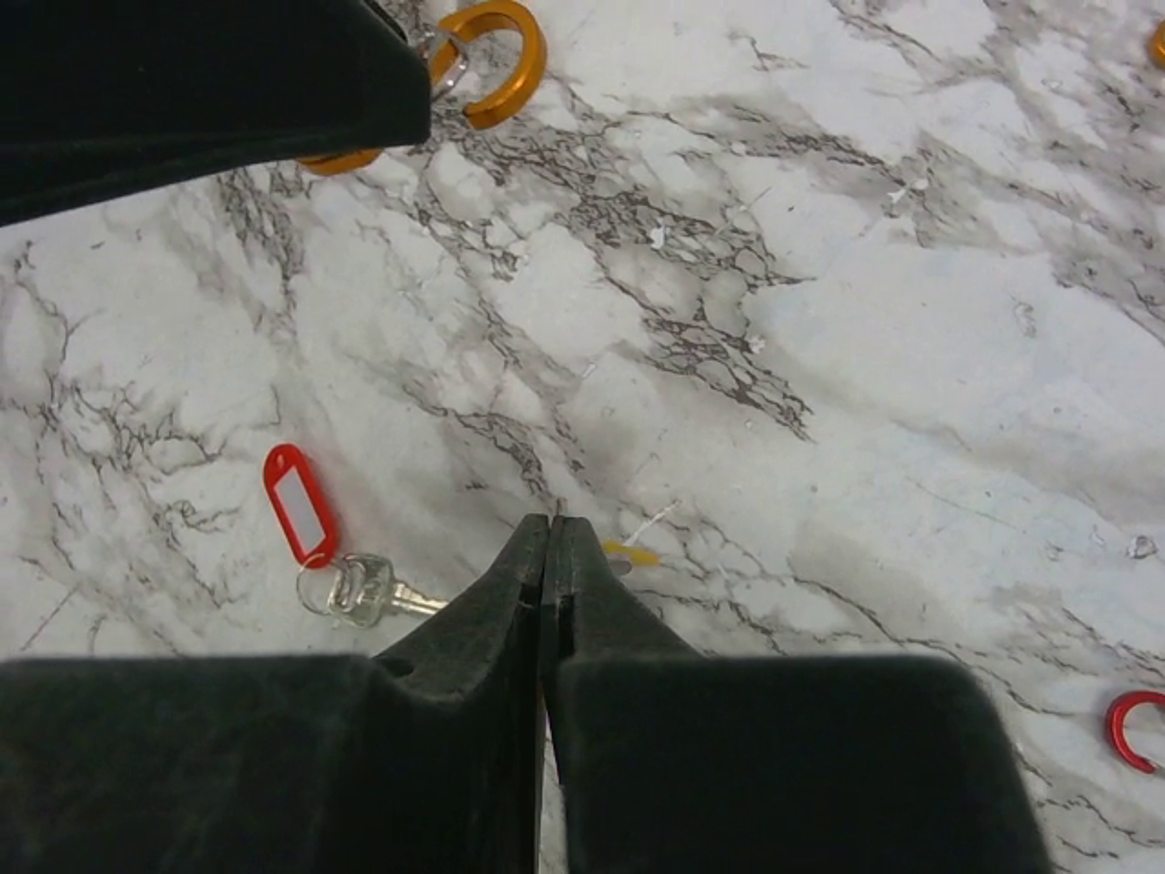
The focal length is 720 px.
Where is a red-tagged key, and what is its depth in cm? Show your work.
Location: (293, 490)
Edges: (275, 446), (326, 564)
Apparent span = sqrt((326 - 275)^2 + (564 - 446)^2) = 129 px
True span ≈ 4.8 cm
Depth = focal length * true span / apparent span = 720 * 4.8 / 129 = 26.8 cm
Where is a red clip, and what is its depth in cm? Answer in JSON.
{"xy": [1118, 711], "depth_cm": 19.9}
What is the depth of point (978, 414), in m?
0.231
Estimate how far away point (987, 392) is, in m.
0.233
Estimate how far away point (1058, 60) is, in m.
0.258
